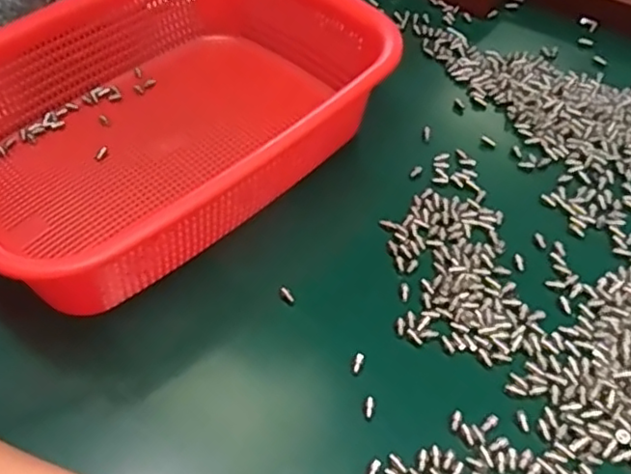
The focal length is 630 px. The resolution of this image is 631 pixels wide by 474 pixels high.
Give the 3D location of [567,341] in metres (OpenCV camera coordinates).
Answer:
(0.127, 0.053, 0.347)

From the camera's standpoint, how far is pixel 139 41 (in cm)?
45.7

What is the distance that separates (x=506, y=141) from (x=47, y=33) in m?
0.319

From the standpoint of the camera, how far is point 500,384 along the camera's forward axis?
331 mm

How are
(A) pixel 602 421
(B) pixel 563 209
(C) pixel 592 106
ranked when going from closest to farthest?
(A) pixel 602 421
(B) pixel 563 209
(C) pixel 592 106

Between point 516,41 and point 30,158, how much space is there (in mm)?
376

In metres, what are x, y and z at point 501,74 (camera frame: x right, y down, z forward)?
(0.132, -0.120, 0.478)

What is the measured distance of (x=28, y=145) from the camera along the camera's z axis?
417 millimetres

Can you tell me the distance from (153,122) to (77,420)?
8.48 inches

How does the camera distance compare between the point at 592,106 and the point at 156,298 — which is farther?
the point at 592,106

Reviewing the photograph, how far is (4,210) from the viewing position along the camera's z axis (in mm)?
383

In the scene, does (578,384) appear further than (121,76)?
No

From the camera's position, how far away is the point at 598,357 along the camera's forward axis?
1.117 feet

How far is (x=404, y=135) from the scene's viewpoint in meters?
0.441

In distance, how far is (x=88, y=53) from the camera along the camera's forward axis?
43.3cm

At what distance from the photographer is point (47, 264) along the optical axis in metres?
0.278

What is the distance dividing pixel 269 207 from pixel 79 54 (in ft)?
0.598

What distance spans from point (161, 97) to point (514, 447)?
0.324 m

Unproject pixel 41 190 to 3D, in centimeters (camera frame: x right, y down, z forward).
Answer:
(-18.2, -3.1, 39.4)

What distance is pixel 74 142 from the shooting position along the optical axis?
417 millimetres

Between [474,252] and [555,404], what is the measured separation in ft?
0.306

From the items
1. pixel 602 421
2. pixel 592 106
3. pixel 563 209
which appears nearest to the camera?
pixel 602 421
